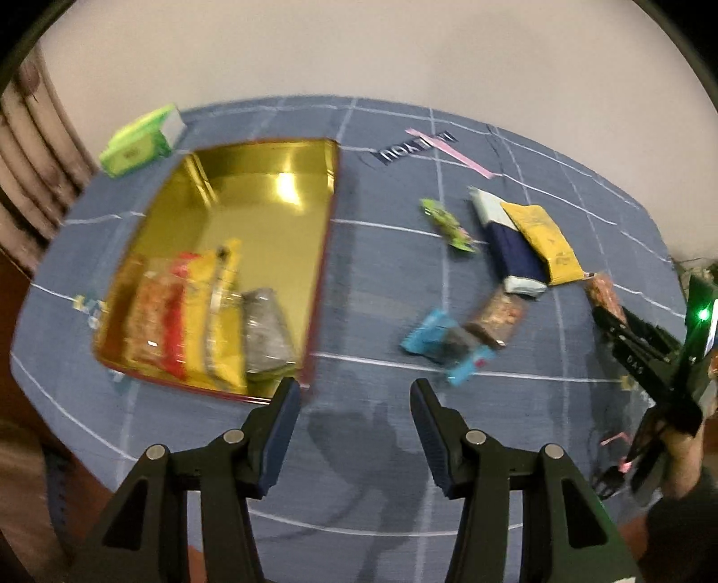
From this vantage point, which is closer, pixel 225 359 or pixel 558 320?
pixel 225 359

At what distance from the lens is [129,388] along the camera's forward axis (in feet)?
0.570

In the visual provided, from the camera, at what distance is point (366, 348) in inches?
7.81

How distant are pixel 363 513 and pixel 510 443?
0.119 meters

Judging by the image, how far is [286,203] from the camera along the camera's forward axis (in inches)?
9.94

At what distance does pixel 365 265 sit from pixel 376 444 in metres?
0.139

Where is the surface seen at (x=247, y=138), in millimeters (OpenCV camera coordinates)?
(-148, -238, 309)

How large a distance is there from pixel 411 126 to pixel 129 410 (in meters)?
0.472

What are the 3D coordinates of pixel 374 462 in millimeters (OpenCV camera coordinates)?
(14, 102, 164)

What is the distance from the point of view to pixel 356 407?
0.181 m

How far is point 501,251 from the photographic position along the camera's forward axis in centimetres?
20.7

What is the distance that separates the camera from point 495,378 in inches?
7.45

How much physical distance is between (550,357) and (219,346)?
0.846ft

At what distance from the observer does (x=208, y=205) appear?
0.253 m

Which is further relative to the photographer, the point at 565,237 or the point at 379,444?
the point at 565,237

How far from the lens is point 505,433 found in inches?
6.72

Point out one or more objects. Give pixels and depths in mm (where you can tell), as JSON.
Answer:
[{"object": "green box", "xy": [139, 141]}, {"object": "small green pack", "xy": [447, 224], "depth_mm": 232}, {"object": "pink strip", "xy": [449, 150], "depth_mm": 304}, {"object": "gold-lined tin", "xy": [269, 180], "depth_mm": 266}, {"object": "blue-edged clear pack", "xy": [453, 345]}]

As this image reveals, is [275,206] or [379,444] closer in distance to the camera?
[379,444]
